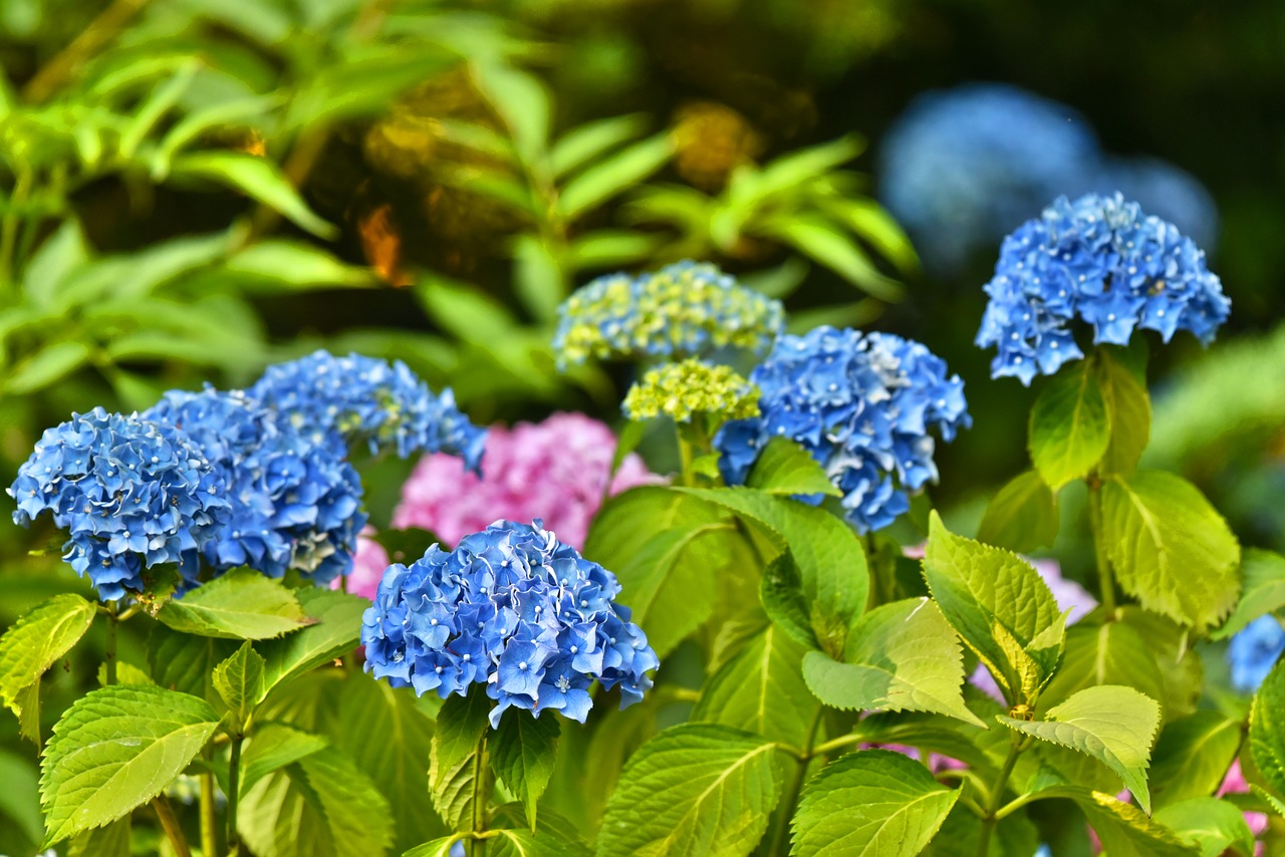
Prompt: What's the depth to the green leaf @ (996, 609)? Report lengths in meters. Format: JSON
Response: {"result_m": 1.16}

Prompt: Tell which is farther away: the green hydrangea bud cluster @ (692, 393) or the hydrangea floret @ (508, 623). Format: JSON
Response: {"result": "green hydrangea bud cluster"}

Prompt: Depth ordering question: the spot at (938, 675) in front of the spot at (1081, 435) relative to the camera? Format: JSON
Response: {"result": true}

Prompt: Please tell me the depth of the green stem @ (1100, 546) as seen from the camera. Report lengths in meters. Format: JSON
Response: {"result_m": 1.34}

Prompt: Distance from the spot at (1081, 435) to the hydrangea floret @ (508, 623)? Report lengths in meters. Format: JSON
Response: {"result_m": 0.41}

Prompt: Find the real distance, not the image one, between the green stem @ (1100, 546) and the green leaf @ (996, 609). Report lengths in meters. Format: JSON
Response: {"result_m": 0.20}

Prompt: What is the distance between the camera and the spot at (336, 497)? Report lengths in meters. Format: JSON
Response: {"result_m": 1.29}

